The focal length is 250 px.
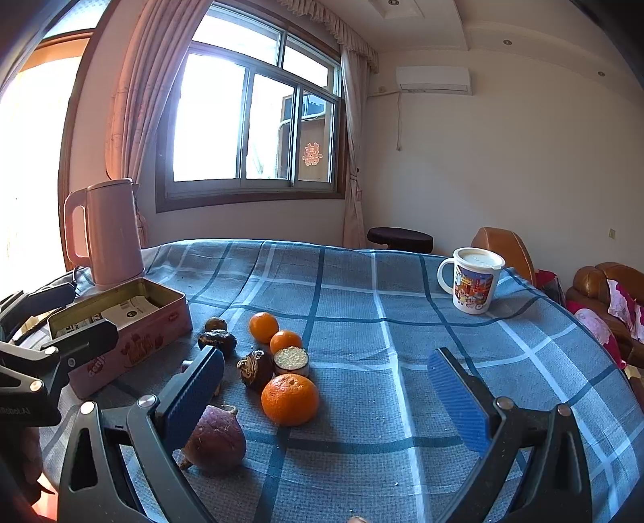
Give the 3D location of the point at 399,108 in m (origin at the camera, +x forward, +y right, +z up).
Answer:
(2.078, 0.780, 1.772)

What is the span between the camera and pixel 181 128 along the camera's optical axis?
3.382 ft

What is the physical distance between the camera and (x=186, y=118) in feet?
3.41

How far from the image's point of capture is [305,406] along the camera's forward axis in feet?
0.56

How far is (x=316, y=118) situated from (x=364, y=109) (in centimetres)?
61.0

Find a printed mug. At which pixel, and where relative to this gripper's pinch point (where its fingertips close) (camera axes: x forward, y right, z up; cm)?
[474,282], offset (22.3, 24.4, 2.8)

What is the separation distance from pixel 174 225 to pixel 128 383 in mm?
1177

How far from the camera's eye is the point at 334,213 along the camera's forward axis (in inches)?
92.77

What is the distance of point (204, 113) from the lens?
1117mm

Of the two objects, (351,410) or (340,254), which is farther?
(340,254)

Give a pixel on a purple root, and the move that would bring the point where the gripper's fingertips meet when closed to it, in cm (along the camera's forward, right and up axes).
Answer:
(217, 438), offset (-1.0, -6.8, -6.4)

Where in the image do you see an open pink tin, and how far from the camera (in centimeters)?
(133, 334), 20.9 centimeters

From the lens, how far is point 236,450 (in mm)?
123

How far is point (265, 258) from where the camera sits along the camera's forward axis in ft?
1.61

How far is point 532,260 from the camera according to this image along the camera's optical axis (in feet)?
5.71

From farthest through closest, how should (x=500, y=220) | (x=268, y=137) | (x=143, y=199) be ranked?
(x=500, y=220) > (x=268, y=137) > (x=143, y=199)

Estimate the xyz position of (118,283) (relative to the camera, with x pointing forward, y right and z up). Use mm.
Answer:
(384, -431, -13)

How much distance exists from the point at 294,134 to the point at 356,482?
6.801 ft

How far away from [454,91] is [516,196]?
1.20 m

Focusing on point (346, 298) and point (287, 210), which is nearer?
point (346, 298)
